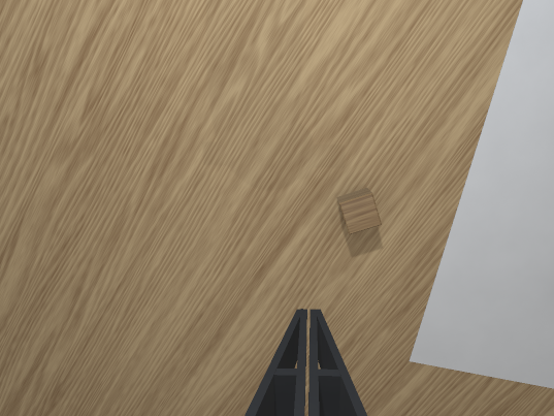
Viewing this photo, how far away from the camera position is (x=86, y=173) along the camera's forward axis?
357mm

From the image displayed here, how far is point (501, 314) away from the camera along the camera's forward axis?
332mm

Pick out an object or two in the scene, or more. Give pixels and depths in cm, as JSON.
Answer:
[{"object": "cube", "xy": [359, 211], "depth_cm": 29.4}]

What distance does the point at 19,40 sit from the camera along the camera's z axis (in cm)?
33.5

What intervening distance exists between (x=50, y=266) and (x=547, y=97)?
1.818 ft

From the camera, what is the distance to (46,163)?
1.180 ft

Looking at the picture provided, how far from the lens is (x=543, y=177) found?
295 millimetres

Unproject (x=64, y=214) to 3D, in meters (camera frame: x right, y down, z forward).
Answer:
(-0.226, 0.007, 0.370)

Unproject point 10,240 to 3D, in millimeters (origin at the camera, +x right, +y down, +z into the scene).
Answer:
(-290, 36, 386)

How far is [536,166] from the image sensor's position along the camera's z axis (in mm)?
293

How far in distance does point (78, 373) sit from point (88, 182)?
24.0cm

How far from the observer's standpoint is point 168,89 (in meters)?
0.326

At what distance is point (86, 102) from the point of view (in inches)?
13.38
